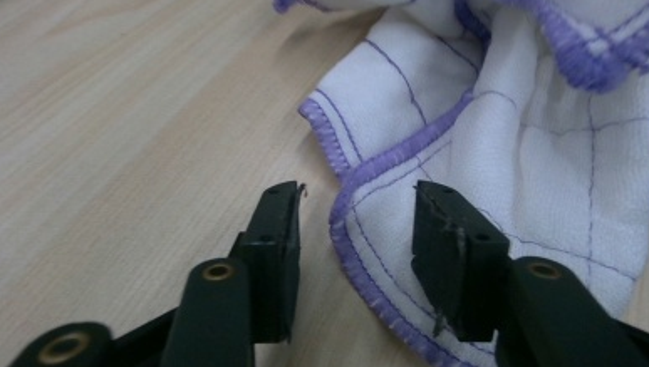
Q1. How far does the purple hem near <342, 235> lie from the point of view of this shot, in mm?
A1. Somewhere near 120 mm.

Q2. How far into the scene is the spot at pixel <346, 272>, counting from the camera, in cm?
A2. Its depth is about 12 cm.

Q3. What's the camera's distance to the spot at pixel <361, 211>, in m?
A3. I'd say 0.12 m.

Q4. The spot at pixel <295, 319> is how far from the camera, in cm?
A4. Maybe 11 cm.

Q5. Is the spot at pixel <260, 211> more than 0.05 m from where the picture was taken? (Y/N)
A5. Y

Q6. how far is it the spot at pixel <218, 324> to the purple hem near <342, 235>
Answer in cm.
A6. Around 7 cm, point to point.

